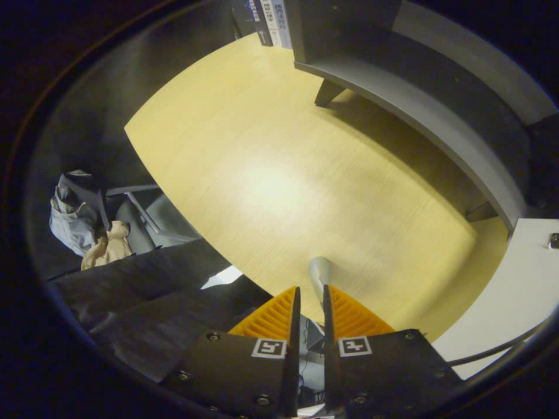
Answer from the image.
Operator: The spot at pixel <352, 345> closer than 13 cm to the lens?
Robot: yes
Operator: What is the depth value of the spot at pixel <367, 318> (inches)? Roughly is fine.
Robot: 3 in from the camera.
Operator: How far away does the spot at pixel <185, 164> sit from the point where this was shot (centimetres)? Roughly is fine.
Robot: That's 30 cm.
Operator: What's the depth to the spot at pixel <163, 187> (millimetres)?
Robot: Roughly 314 mm.
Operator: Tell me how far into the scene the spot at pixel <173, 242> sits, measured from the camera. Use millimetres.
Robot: The camera is 1260 mm from the spot at pixel <173, 242>.
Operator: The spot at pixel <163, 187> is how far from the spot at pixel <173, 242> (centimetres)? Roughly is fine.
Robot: My estimate is 116 cm.
